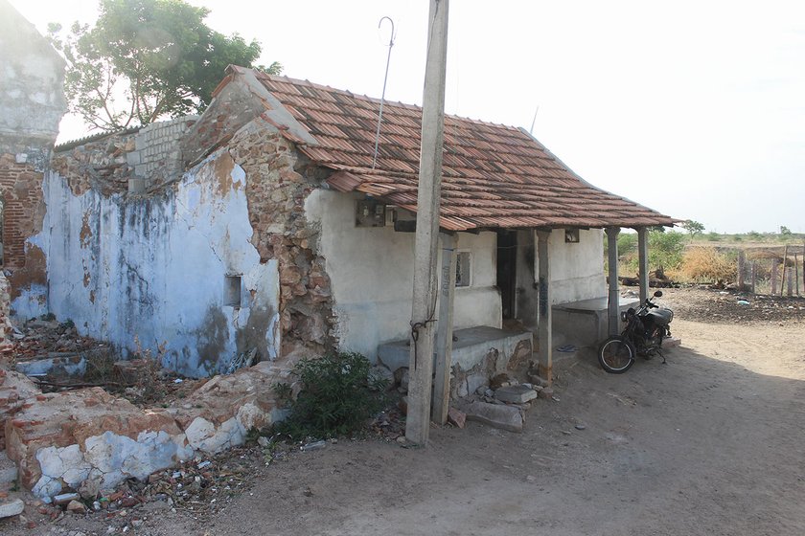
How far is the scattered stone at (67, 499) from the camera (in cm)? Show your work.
Edges: (52, 501), (79, 496)
True span ≈ 22.4 cm
Apparent span = √((79 − 52)² + (501 − 496)²) = 27 px
Focal length ≈ 610 px
Distance from the camera = focal length × true span ÷ apparent span = 610 × 22.4 ÷ 27 = 506.1 cm
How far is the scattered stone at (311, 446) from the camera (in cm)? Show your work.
Edges: (299, 449), (327, 442)
True span ≈ 29.9 cm
Apparent span = √((327 − 299)² + (449 − 442)²) = 29 px
Distance from the camera = focal length × true span ÷ apparent span = 610 × 29.9 ÷ 29 = 628.9 cm
